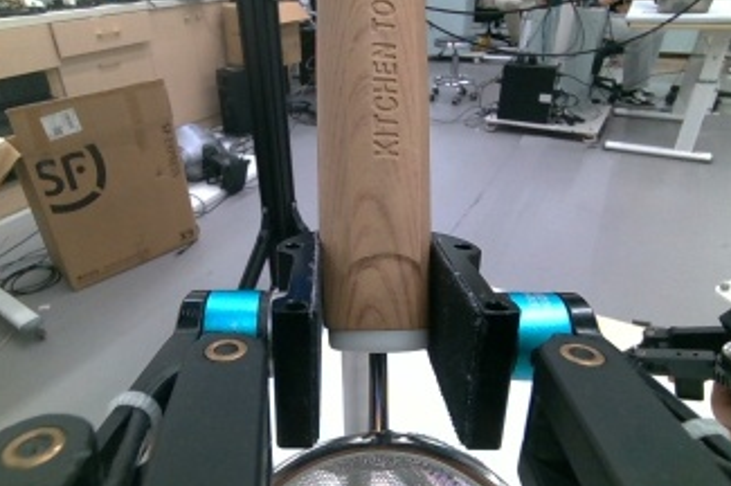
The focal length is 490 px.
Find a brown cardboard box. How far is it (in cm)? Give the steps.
Position in the image: (102, 178)
Edges: (83, 97), (123, 268)
Apparent size = √((123 - 83)² + (268 - 97)²) = 176 px
True size ≈ 64.4 cm
Distance from the camera = focal length · true size / apparent size = 490 · 64.4 / 176 = 179.3 cm
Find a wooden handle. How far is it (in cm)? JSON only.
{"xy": [390, 307], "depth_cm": 10.1}
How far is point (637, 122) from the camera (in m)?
3.36
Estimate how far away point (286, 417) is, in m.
0.08
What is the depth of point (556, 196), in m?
2.40
